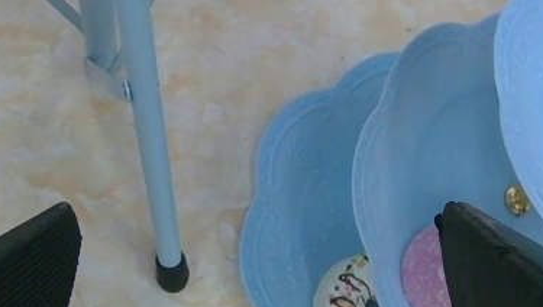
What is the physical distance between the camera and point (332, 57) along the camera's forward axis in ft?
1.521

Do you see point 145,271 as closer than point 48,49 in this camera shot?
Yes

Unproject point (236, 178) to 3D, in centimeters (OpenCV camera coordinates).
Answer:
(-2.3, 1.7, 41.4)

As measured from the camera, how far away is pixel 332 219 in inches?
16.13

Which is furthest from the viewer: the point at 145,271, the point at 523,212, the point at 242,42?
the point at 242,42

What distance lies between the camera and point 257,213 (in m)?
0.394

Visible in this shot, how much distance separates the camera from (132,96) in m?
0.267

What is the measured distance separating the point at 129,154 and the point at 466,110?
211 millimetres

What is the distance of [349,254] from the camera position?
0.400m

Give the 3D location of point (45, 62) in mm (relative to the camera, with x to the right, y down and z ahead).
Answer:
(-153, -61, 419)

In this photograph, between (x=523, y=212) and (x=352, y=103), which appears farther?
(x=352, y=103)

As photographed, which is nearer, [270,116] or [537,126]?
[537,126]

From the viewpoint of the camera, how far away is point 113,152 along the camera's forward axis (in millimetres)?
405

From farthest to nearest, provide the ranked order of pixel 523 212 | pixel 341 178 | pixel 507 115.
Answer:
pixel 341 178
pixel 523 212
pixel 507 115

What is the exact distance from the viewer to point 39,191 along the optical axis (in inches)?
15.23

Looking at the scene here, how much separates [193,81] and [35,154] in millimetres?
115

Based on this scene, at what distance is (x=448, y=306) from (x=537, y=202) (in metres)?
0.094

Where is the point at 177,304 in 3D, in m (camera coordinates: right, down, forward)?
(-0.057, 0.091, 0.378)

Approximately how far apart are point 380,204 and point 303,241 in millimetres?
109

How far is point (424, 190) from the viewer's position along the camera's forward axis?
0.315 m

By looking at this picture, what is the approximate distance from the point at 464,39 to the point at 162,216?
18.1 cm

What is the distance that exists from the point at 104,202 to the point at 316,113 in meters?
0.152

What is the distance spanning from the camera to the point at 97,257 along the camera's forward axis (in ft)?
1.243
